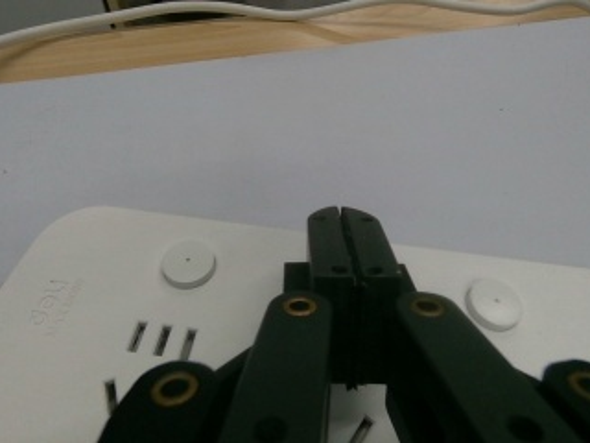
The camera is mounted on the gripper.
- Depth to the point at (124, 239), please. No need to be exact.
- 0.12 m
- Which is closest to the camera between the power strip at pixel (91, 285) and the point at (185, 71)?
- the power strip at pixel (91, 285)
